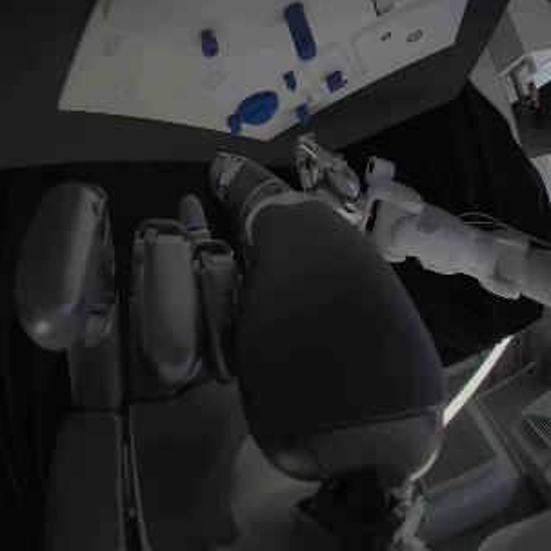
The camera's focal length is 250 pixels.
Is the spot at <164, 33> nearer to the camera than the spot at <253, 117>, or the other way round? The spot at <164, 33>
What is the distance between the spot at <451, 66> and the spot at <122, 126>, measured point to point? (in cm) Roughly 60.6 cm
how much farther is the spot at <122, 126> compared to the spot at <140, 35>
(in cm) Roughly 11.6 cm
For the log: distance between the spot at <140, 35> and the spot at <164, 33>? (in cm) Roughly 1.8 cm
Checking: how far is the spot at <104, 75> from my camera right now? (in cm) Roughly 14.2 cm
